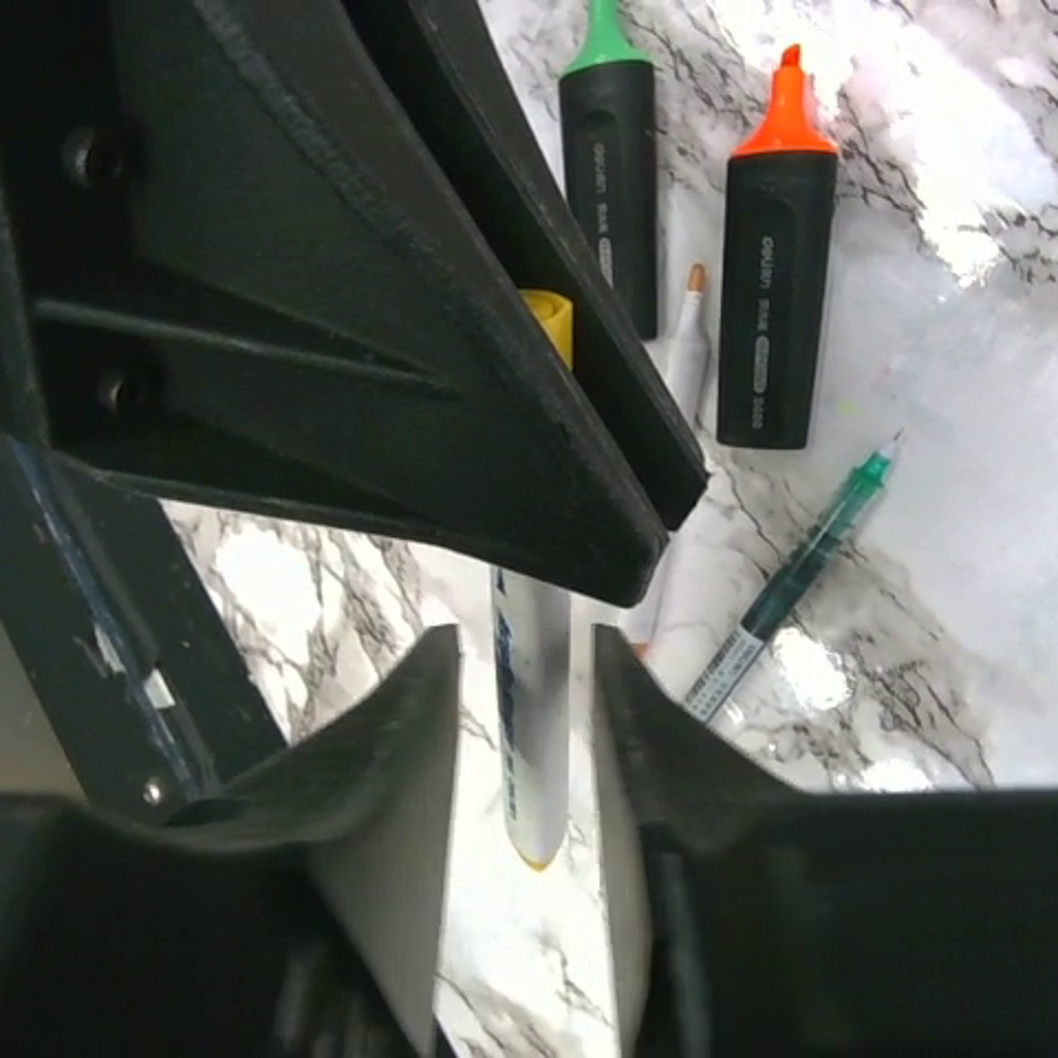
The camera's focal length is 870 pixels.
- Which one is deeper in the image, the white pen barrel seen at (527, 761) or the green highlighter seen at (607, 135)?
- the green highlighter
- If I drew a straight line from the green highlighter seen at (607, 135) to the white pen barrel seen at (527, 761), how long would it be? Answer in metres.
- 0.171 metres
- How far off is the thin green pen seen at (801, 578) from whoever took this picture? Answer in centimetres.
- 22.6 centimetres
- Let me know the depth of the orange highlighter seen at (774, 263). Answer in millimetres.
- 214 millimetres
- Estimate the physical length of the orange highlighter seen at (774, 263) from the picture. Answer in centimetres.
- 9.8 centimetres
